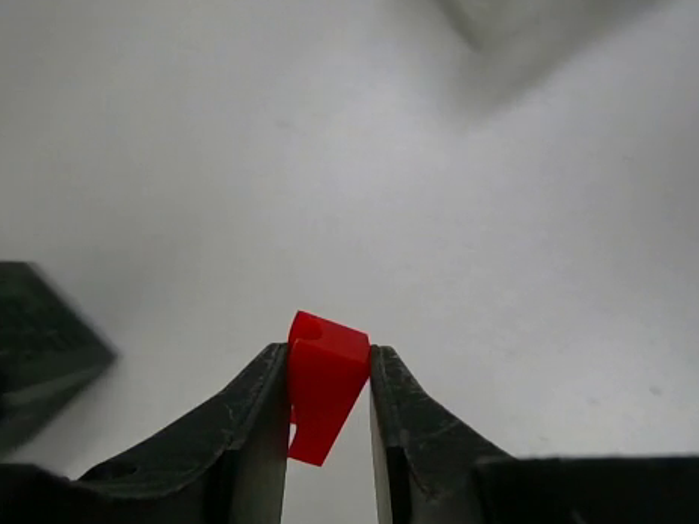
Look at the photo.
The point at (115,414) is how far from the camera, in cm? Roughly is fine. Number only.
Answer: 33
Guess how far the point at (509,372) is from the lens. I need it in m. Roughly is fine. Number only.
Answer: 0.33
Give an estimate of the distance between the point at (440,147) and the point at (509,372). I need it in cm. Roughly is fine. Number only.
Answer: 13
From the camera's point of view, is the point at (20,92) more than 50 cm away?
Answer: no
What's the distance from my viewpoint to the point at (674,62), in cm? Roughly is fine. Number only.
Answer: 33
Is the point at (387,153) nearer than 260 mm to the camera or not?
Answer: no
